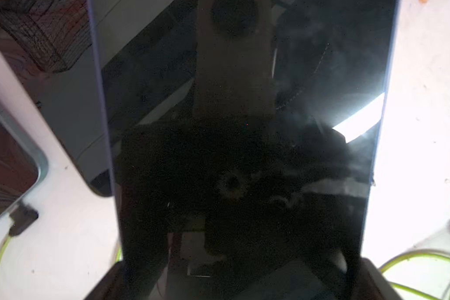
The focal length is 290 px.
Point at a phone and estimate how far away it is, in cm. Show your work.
Pixel: (261, 251)
Opposite edges: (106, 115), (381, 113)
Size in pixels = √((381 - 106)² + (115 - 113)²) = 275 px
Actual size ≈ 7.3 cm
Depth = focal length × actual size / size in pixels = 290 × 7.3 / 275 = 7.7 cm
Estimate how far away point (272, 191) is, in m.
0.082
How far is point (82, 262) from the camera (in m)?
0.188
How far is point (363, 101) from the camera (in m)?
0.076
